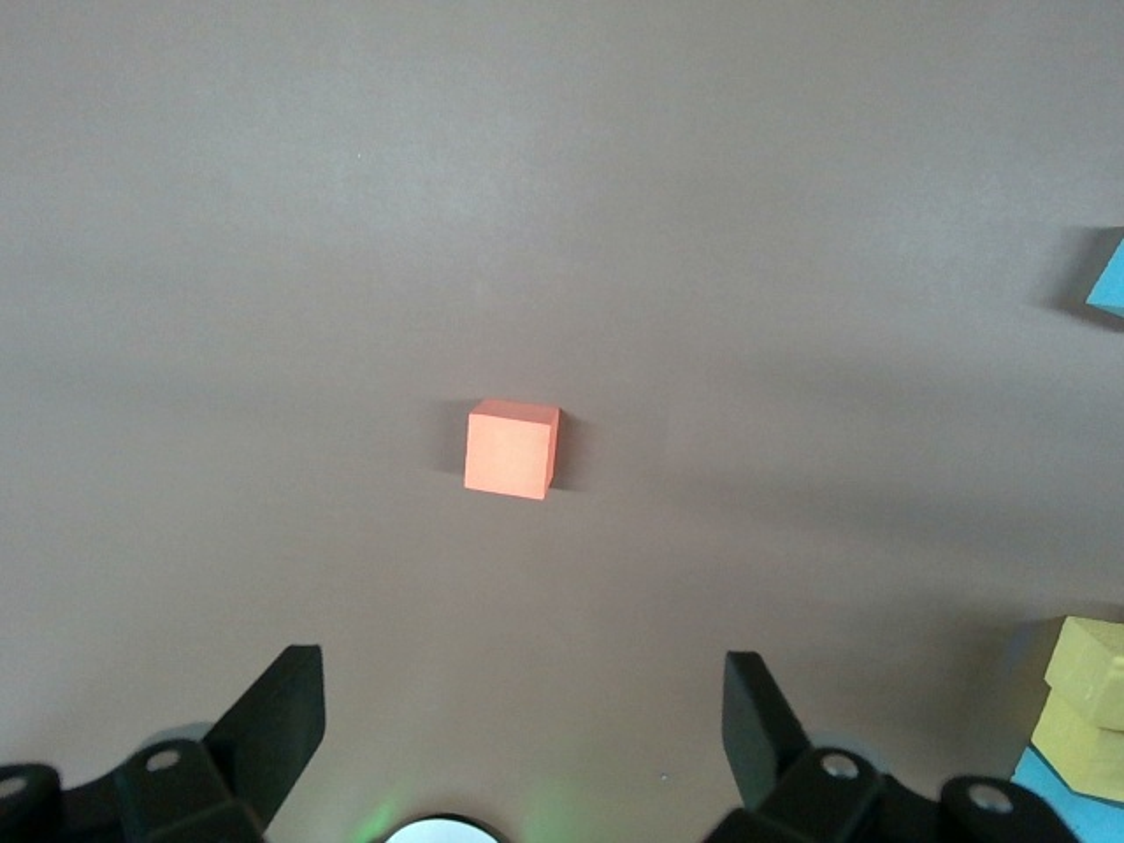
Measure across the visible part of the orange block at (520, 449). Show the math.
Real size ≈ 6.6 cm
Endpoints: (467, 443), (554, 454)
Apparent size = √((554 − 467)² + (454 − 443)²) = 88 px
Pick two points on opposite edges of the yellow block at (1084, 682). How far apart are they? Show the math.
Real size ≈ 7.7 cm
Endpoints: (1084, 619), (1084, 719)
Apparent size = 719 − 619 = 100 px
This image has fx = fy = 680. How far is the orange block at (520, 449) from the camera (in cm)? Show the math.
Depth = focal length × real size / apparent size = 680 × 6.6 / 88 = 51.0 cm
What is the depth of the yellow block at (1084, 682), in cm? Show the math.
Depth = focal length × real size / apparent size = 680 × 7.7 / 100 = 52.4 cm
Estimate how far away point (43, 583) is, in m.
0.651
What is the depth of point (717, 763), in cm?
63.1
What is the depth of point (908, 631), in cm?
58.2
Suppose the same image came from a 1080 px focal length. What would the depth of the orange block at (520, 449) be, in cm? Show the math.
Depth = focal length × real size / apparent size = 1080 × 6.6 / 88 = 81.0 cm
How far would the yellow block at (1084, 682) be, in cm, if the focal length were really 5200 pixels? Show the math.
Depth = focal length × real size / apparent size = 5200 × 7.7 / 100 = 400.4 cm
